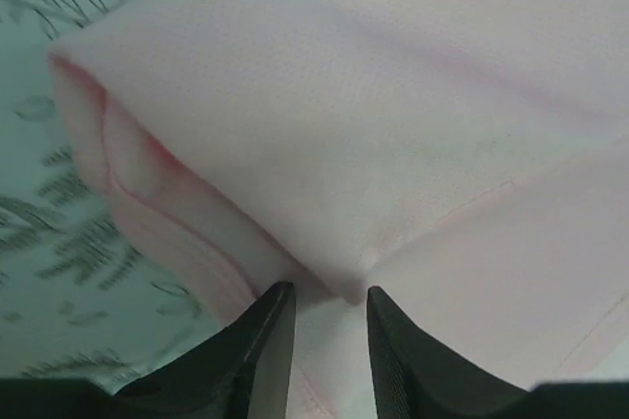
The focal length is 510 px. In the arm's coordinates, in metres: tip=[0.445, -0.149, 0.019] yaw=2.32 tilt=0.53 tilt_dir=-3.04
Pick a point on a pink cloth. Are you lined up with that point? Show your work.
Pink cloth: at (485, 120)
Going straight down, the gripper lands at: (323, 289)
Error right in the image ≈ 0.051 m
Error up in the image ≈ 0.046 m
Image right, in the arm's axes = (cos(yaw), sin(yaw)) = (cos(2.32), sin(2.32)) = (-0.681, 0.732)
Image up, in the arm's axes = (-sin(yaw), cos(yaw)) = (-0.732, -0.681)
Move = error right × image right + error up × image up = 0.051 × (-0.681, 0.732) + 0.046 × (-0.732, -0.681) = (-0.068, 0.006) m
Goal = tip + move = (0.445, -0.149) + (-0.068, 0.006) = (0.377, -0.143) m
Length of the move = √((-0.068)² + 0.006²) = 0.068 m
Lined up (within 0.02 m)? 0.068 ≥ 0.02, so no
